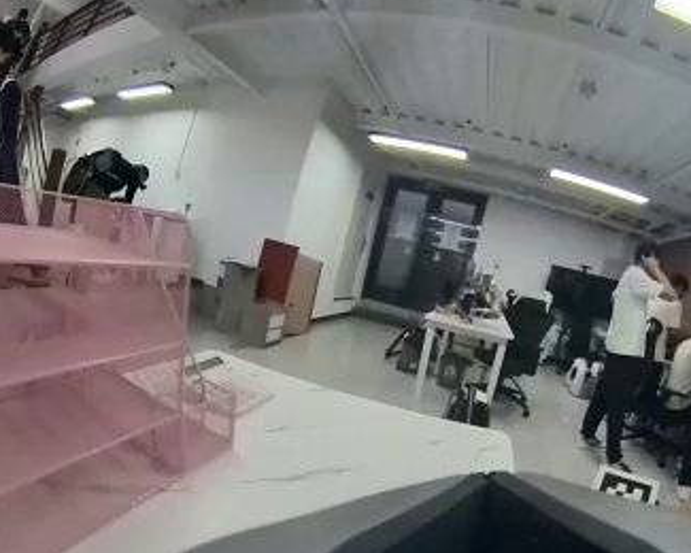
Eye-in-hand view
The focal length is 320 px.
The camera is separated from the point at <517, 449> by 6 ft.
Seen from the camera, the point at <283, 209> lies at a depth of 12 ft.
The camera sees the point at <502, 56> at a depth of 7 ft.
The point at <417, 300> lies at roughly 15 ft from the camera.
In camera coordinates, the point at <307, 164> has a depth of 12 ft.
